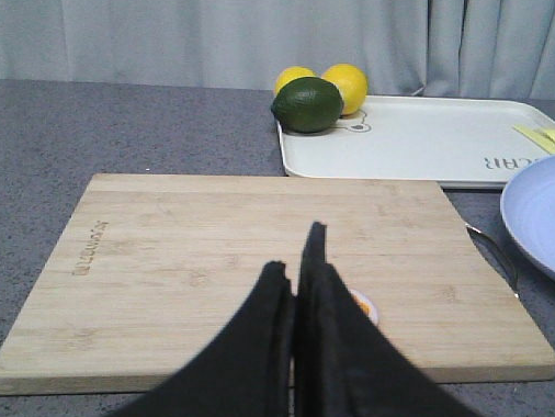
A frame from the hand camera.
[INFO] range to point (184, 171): 56.2 centimetres
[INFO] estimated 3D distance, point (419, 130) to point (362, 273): 36.0 centimetres
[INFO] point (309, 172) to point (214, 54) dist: 31.6 centimetres
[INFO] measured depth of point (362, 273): 39.5 centimetres
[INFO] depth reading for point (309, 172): 57.0 centimetres
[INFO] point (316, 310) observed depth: 9.6 centimetres
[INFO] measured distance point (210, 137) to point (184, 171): 9.4 centimetres
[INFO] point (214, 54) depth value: 78.9 centimetres
